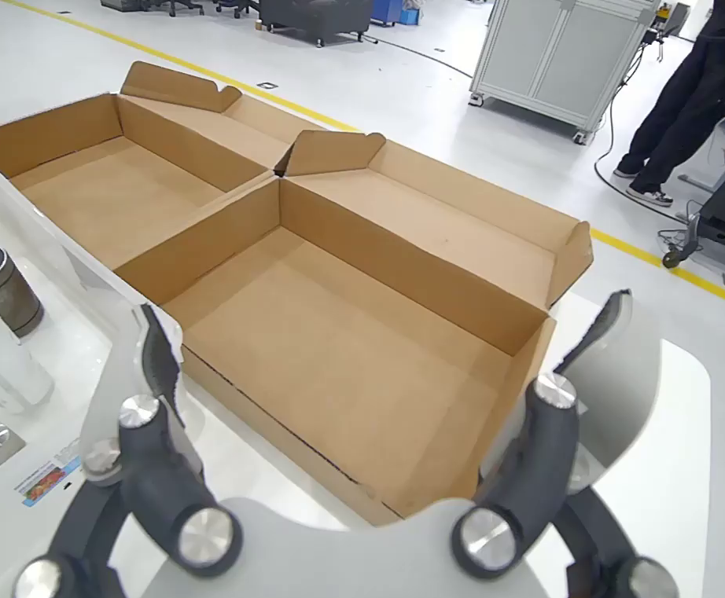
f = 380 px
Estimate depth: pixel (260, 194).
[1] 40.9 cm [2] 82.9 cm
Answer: 1
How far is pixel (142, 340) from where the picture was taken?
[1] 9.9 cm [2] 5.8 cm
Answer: 1
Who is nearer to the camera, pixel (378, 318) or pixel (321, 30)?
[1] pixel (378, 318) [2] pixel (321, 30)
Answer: 1
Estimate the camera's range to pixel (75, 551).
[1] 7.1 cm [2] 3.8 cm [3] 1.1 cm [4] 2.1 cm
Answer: 1
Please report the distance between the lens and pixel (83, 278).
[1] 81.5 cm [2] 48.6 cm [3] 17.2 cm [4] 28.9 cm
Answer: 4
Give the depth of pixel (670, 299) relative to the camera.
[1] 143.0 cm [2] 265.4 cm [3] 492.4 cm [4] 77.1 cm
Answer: 1
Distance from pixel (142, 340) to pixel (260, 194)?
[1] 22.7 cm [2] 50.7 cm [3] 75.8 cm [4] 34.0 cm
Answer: 4
